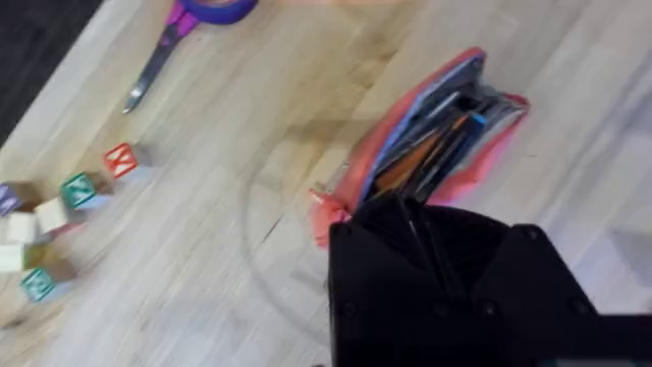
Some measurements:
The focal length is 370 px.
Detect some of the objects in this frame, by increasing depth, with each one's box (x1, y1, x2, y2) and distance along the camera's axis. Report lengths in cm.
1. pink pencil case: [311, 48, 530, 247], 31.1 cm
2. wooden letter block: [104, 143, 149, 180], 38.9 cm
3. wooden letter block: [61, 172, 110, 210], 39.1 cm
4. wooden letter block: [35, 197, 75, 233], 39.2 cm
5. wooden letter block: [6, 212, 48, 245], 39.4 cm
6. wooden letter block: [21, 249, 75, 303], 39.4 cm

